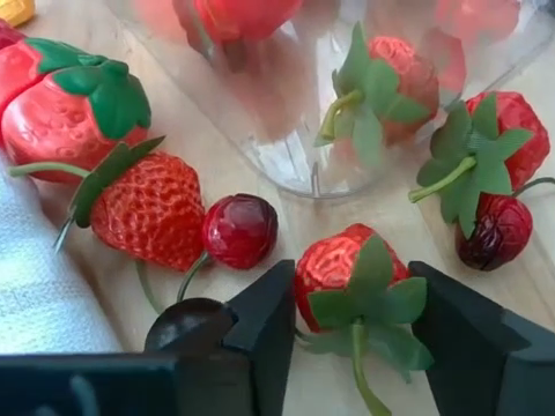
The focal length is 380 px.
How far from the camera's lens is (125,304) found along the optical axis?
4.78 inches

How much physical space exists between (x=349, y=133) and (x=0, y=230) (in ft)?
0.324

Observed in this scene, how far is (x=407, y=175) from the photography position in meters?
0.128

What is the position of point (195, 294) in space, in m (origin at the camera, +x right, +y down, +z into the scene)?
(-0.025, 0.027, 0.120)

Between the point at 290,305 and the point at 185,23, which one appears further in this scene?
the point at 185,23

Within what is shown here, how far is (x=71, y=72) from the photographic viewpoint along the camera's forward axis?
10.9cm

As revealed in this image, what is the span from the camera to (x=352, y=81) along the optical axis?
115 millimetres

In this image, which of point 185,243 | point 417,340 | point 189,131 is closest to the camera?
point 417,340

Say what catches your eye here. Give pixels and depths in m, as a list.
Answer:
- small strawberry [348, 272]: 0.089 m
- tupperware [290, 150]: 0.136 m

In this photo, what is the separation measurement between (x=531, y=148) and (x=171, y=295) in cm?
11.6

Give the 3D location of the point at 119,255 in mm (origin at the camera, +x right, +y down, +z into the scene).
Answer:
(-51, 16, 127)

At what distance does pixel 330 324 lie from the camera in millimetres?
91

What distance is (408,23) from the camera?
152 mm

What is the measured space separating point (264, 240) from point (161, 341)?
1.47 inches

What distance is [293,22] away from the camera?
0.161m

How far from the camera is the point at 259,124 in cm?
14.2

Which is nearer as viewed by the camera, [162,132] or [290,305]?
[290,305]

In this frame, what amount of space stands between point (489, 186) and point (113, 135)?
10.9 centimetres
